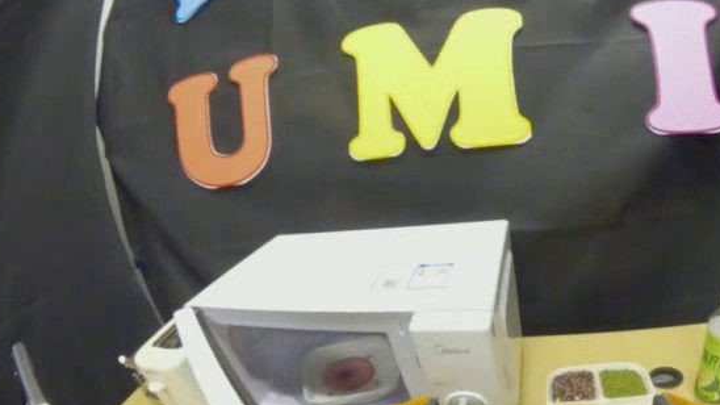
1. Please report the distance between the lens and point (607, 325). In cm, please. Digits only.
76.4
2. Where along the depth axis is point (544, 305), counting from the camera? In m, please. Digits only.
0.817
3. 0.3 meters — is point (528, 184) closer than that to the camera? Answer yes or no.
no
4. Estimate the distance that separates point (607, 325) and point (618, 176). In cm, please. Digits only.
38.4
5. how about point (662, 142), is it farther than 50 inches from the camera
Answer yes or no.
no
